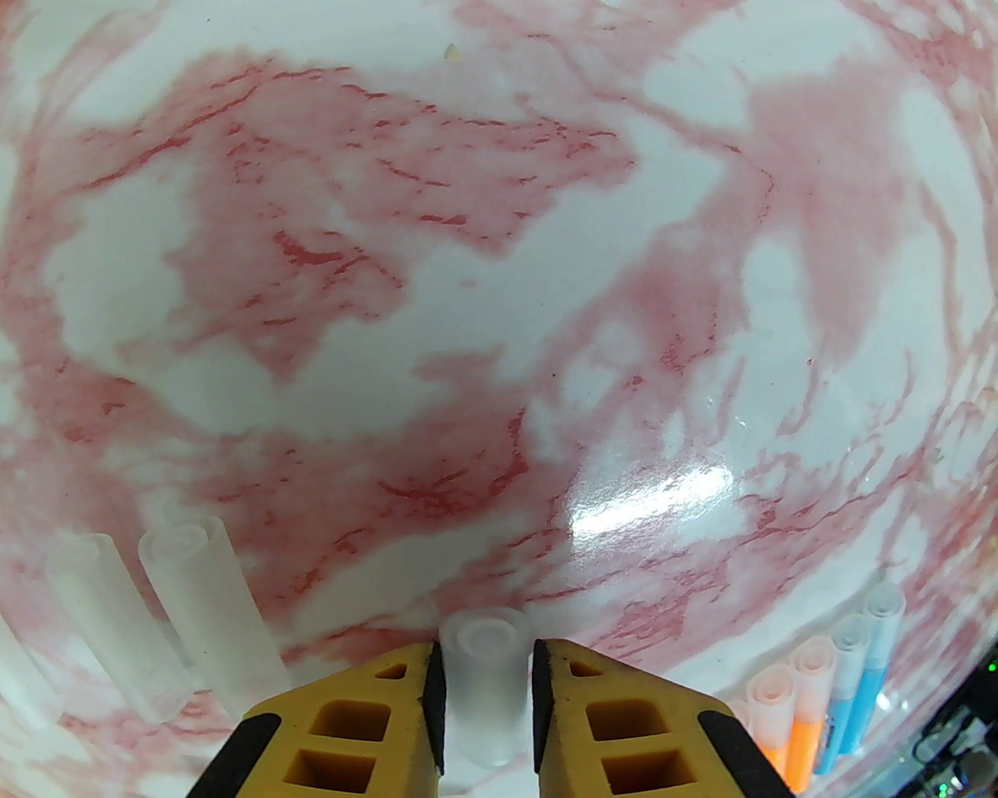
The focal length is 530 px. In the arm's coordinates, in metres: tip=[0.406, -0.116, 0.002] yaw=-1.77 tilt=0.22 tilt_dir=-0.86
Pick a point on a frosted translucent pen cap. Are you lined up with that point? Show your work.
Frosted translucent pen cap: at (483, 679)
Going straight down, the gripper lands at: (458, 645)
Offset right in the picture ≈ 0.004 m
Offset up in the picture ≈ -0.004 m
Picture right, in the arm's axes = (cos(yaw), sin(yaw)) = (cos(-1.77), sin(-1.77)) = (-0.198, -0.980)
Picture up, in the arm's axes = (-sin(yaw), cos(yaw)) = (0.980, -0.198)
Move = offset right × picture right + offset up × picture up = 0.004 × (-0.198, -0.980) + (-0.004) × (0.980, -0.198) = (-0.005, -0.003) m
Target = tip + move = (0.406, -0.116) + (-0.005, -0.003) = (0.401, -0.119) m
Length of the move = √((-0.005)² + (-0.003)²) = 0.006 m
Lined up (within 0.02 m)? 0.006 < 0.02, so yes
